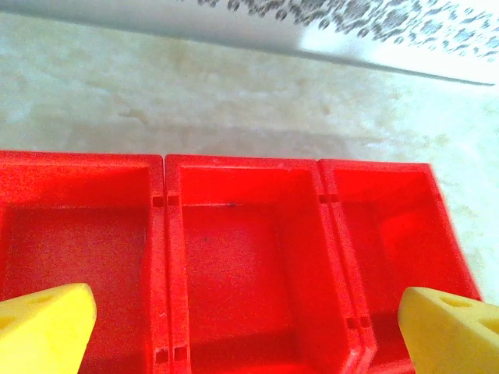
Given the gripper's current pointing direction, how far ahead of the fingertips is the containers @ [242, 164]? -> 14.1 cm
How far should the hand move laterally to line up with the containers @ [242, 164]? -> Left: 0.4 cm
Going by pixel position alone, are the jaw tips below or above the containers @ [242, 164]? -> Below
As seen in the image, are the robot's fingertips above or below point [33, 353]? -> Above
